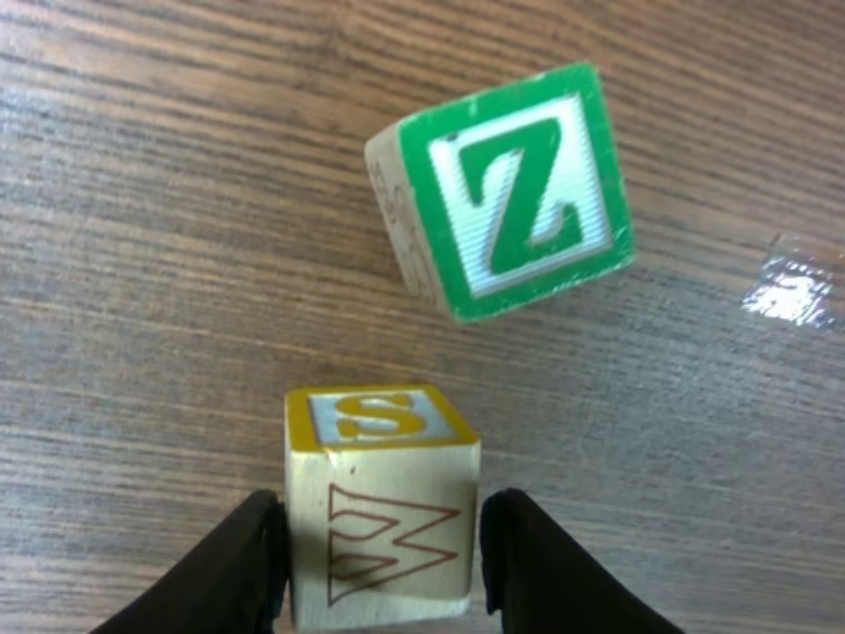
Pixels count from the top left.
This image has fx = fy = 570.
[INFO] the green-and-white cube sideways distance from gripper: 0.015 m right.
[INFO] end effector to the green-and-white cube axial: 0.009 m.
